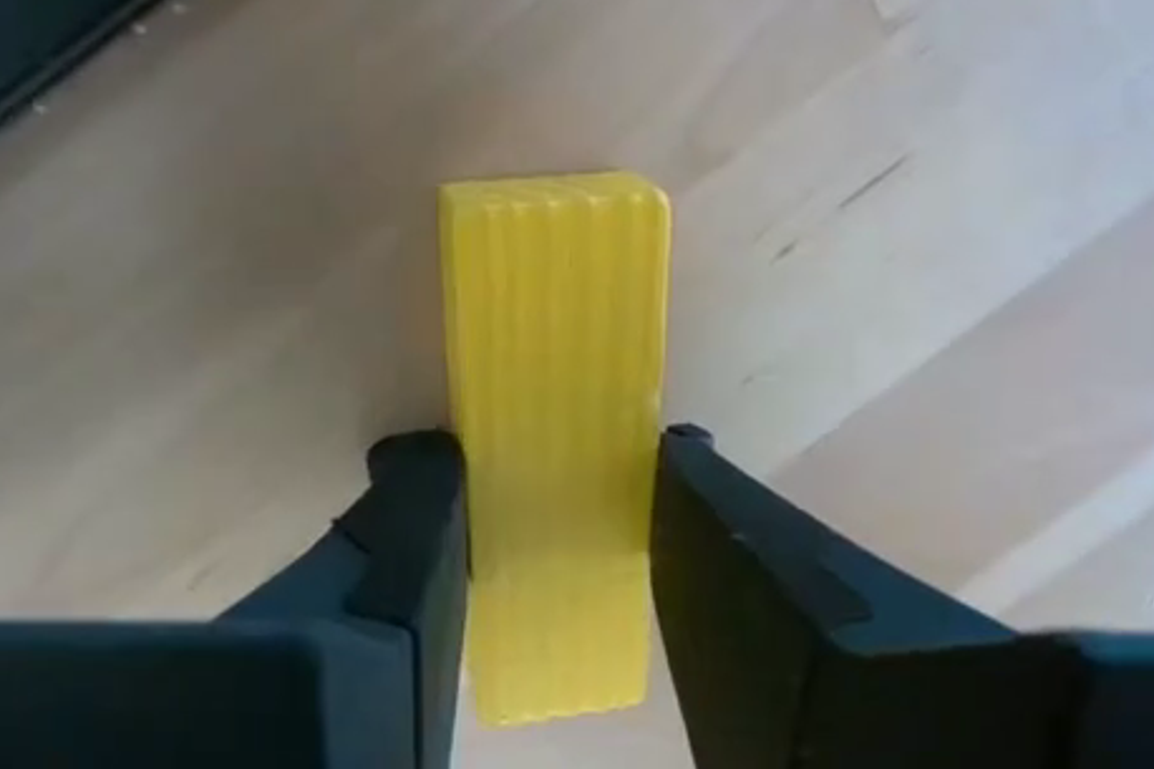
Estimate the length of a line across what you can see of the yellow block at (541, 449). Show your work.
Physical size ≈ 2.2 cm
Endpoints: (467, 453), (655, 445)
Size in the image = sqrt((655 - 467)^2 + (453 - 445)^2) = 188 px
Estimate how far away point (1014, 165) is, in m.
0.111
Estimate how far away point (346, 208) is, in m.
0.088
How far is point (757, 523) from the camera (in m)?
0.076
